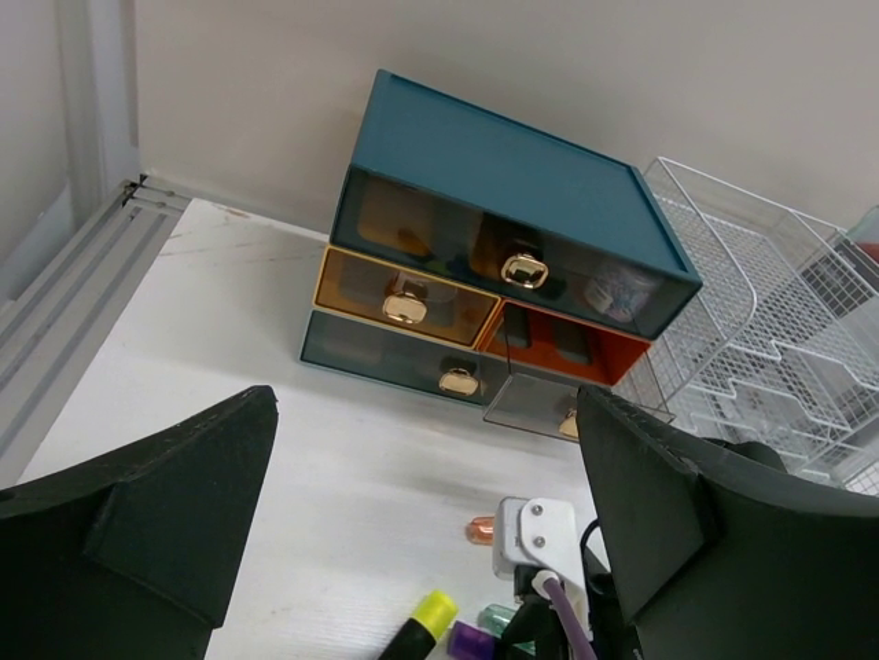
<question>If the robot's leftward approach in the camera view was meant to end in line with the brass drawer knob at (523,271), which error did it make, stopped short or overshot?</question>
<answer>overshot</answer>
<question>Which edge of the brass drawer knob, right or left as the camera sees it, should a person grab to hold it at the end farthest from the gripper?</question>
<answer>right</answer>
